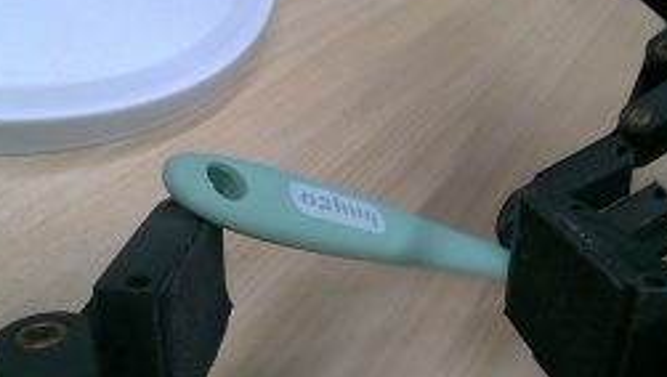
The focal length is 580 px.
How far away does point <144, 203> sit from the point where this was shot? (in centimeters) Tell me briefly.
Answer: From where the picture was taken, point <144, 203> is about 15.3cm away.
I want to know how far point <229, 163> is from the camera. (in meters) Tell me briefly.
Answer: In this image, the depth of point <229, 163> is roughly 0.089m.
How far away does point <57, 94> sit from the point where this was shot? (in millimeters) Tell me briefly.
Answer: The camera sees point <57, 94> at a depth of 147mm.
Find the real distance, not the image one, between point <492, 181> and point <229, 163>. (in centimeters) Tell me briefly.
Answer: In the real scene, point <492, 181> and point <229, 163> are separated by 15.9cm, point to point.
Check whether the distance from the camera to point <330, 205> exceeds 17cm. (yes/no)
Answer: no
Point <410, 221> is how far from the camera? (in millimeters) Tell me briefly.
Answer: From the lens, point <410, 221> is about 110mm away.
